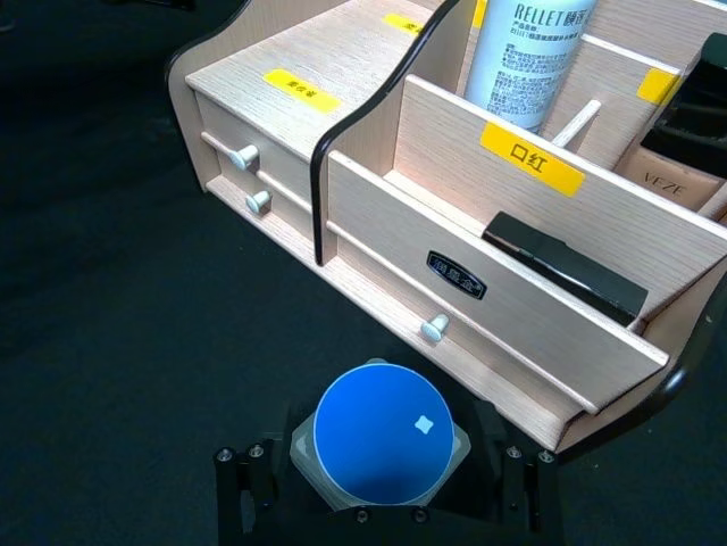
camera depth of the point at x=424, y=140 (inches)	9.3
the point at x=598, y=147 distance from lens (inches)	9.4
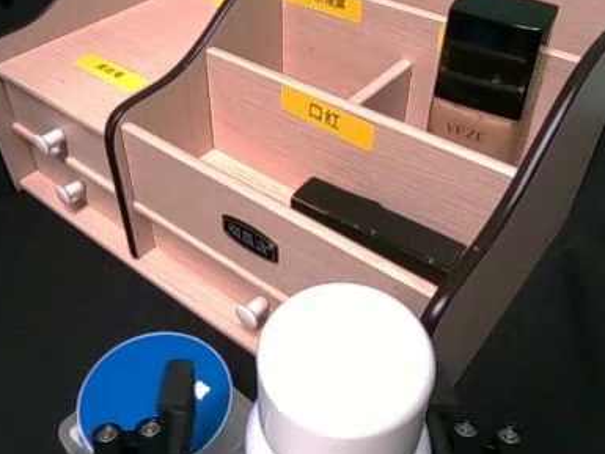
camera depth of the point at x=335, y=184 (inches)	11.3
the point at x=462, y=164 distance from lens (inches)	9.3
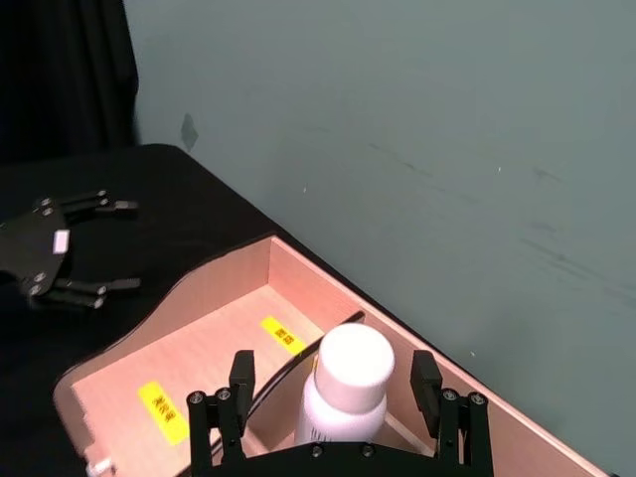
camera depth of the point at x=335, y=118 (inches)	18.2
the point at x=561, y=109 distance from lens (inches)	11.4
